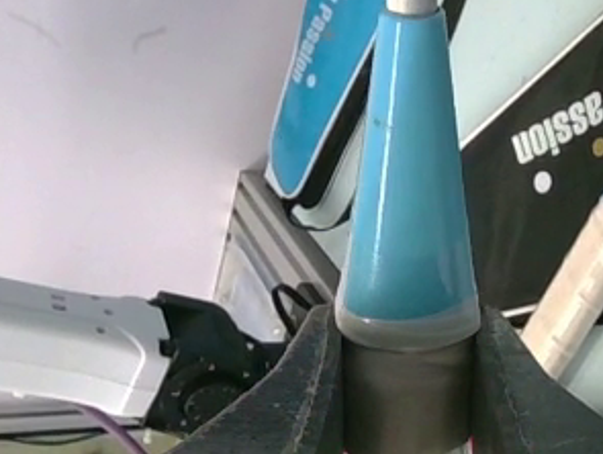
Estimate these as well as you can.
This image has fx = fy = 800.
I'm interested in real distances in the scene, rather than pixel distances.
Input: Tell me how far it is between point (48, 318) and point (215, 285).
Output: The direct distance between point (48, 318) and point (215, 285) works out to 429 millimeters.
Input: Find the depth of point (58, 307).
Output: Along the camera's viewing axis, point (58, 307) is 485 millimeters out.
Input: Which is farther from the spot the photo was taken from, point (360, 84) or point (491, 381)?
Output: Of the two, point (360, 84) and point (491, 381), the farther is point (360, 84).
